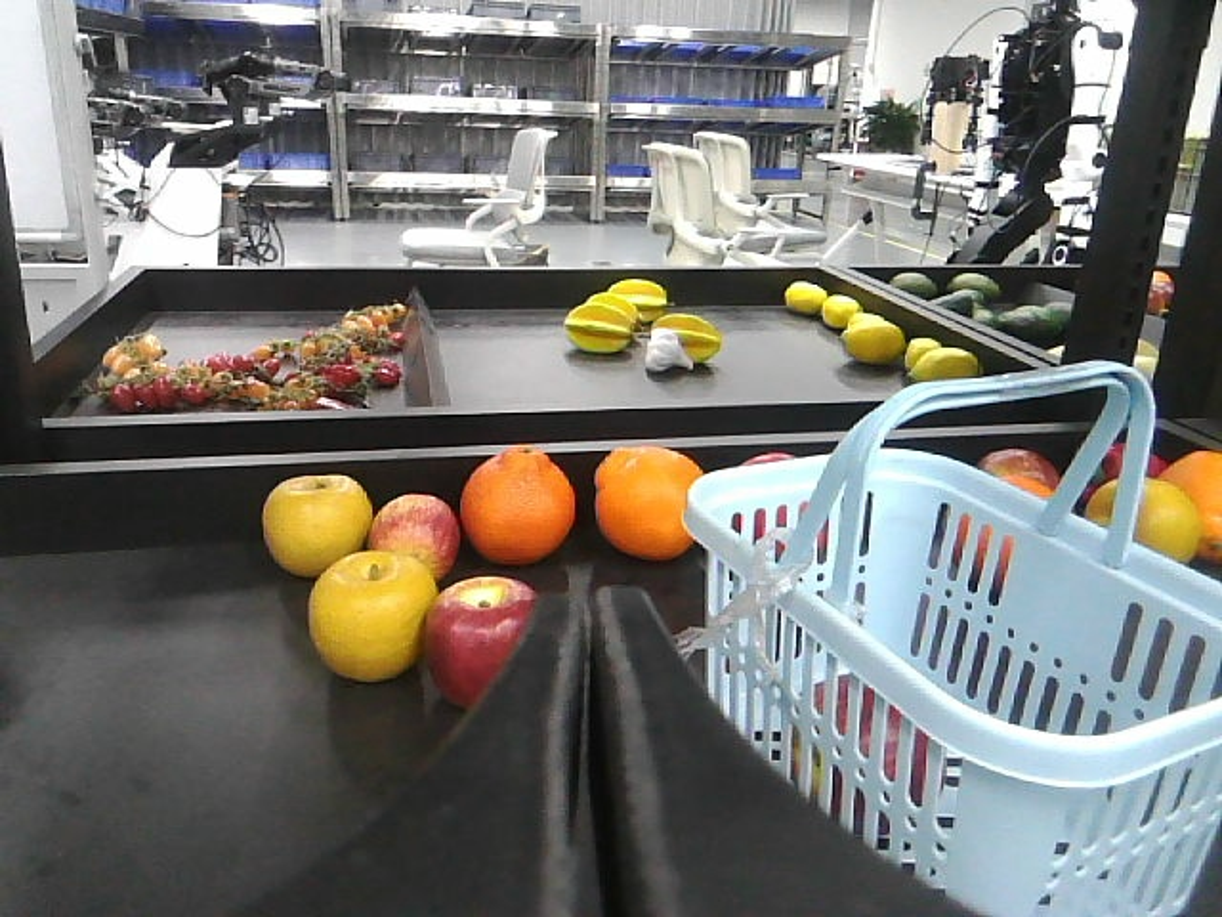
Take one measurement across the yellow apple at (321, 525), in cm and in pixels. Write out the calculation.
Real size ≈ 7.8 cm
Endpoints: (262, 525), (369, 525)
Size in pixels = 369 - 262 = 107 px
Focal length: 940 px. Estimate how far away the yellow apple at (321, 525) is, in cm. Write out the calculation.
Depth = focal length · real size / size in pixels = 940 · 7.8 / 107 = 68.5 cm
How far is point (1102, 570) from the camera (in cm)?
50.5
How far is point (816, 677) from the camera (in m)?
0.470
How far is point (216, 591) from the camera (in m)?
0.714
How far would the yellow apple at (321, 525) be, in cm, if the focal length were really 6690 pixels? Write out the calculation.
Depth = focal length · real size / size in pixels = 6690 · 7.8 / 107 = 487.7 cm
